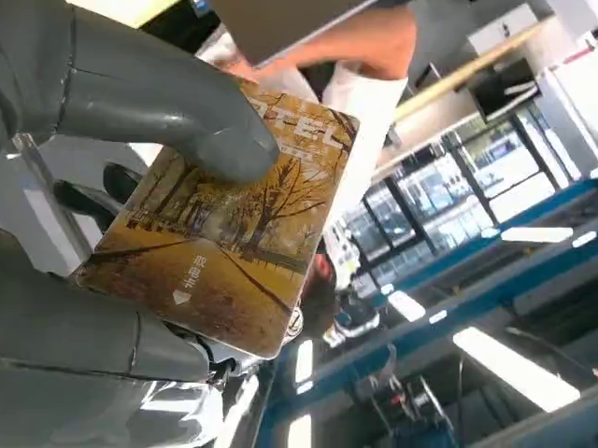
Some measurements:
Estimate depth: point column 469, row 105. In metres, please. 2.90 m
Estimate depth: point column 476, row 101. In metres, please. 2.85 m
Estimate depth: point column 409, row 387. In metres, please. 2.00 m
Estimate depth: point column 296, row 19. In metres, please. 0.31 m
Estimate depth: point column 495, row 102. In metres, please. 2.83 m
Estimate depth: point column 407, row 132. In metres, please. 2.96 m
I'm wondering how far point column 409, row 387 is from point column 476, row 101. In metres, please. 1.96 m
